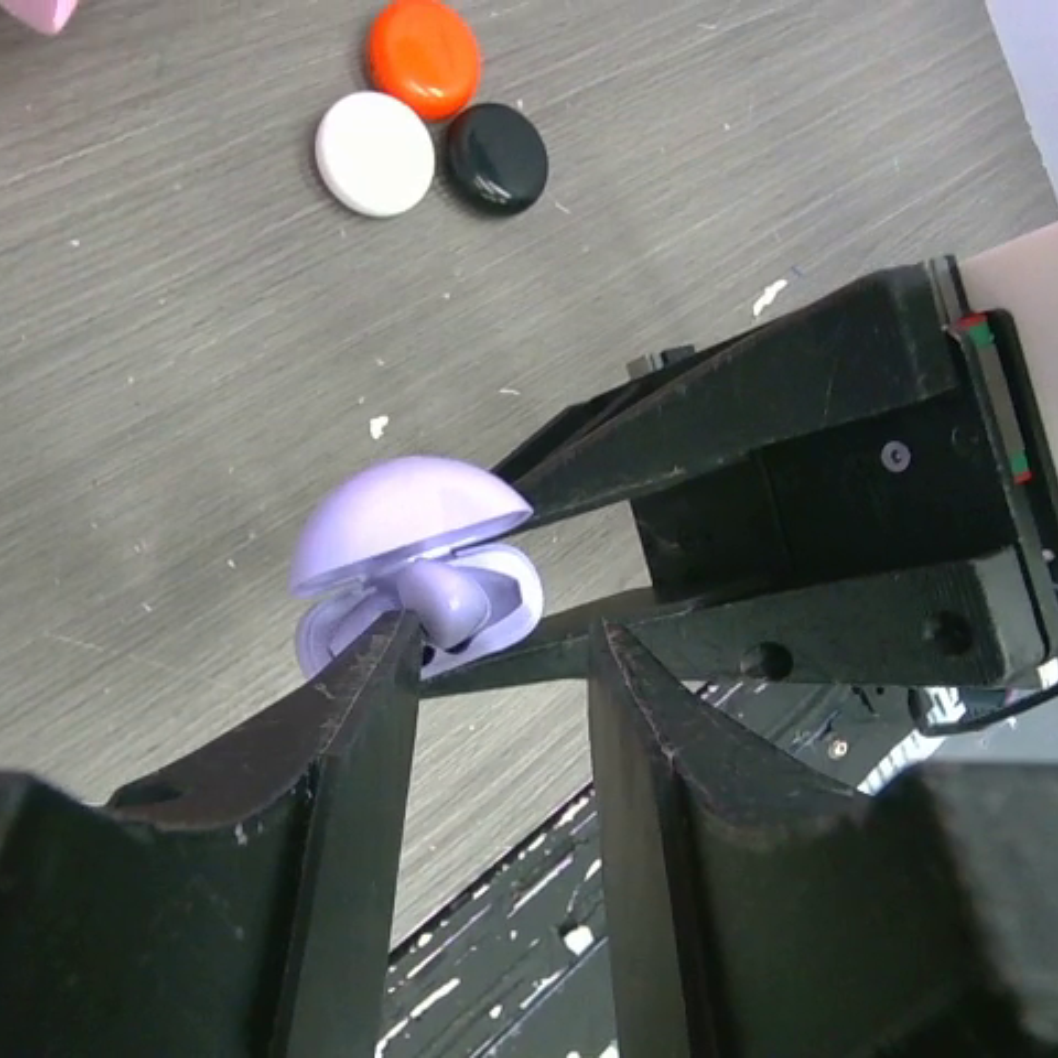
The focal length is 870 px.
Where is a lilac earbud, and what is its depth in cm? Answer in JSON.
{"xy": [391, 541], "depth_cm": 14.6}
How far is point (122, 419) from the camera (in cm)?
32.0
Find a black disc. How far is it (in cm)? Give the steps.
Location: (494, 155)
Edge pixels: (497, 104), (497, 212)
Size in pixels = 212 − 104 = 108 px
True size ≈ 4.7 cm
Depth = focal length × true size ÷ size in pixels = 870 × 4.7 ÷ 108 = 37.9 cm
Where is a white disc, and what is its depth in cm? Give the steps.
Location: (371, 137)
Edge pixels: (374, 93), (374, 217)
Size in pixels = 217 − 93 = 124 px
True size ≈ 4.9 cm
Depth = focal length × true size ÷ size in pixels = 870 × 4.9 ÷ 124 = 34.4 cm
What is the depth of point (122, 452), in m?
0.320
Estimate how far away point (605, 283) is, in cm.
41.9
